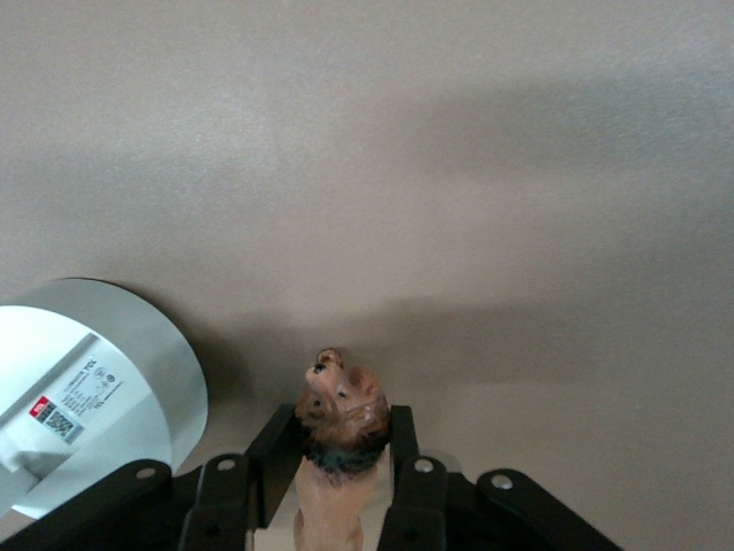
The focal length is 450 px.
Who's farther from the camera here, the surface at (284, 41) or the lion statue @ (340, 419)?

The surface at (284, 41)

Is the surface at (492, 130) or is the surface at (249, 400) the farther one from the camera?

The surface at (249, 400)

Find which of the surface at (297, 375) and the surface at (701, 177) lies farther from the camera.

The surface at (297, 375)

